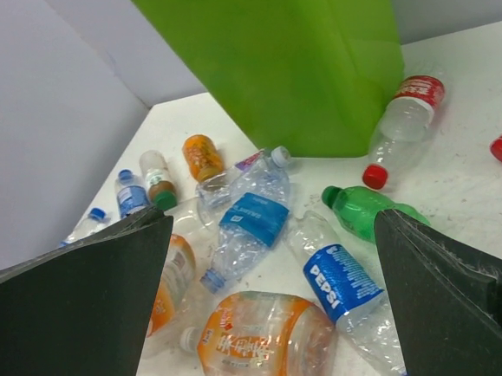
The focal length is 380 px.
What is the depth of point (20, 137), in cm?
79.7
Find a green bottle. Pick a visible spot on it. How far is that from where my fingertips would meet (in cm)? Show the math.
Where the fingertips would meet: at (270, 213), depth: about 14.9 cm
Green bottle: at (355, 203), depth: about 45.6 cm
Ahead = object depth - fingertip depth = 45.6 - 14.9 = 30.7 cm
Right of the fingertips: about 9.7 cm
Down from the fingertips: about 2.5 cm
Straight-line distance = sqrt(ahead^2 + right^2 + down^2) = sqrt(30.7^2 + 9.7^2 + 2.5^2) = 32.3 cm
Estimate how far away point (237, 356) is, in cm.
40.1
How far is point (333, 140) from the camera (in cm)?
56.6
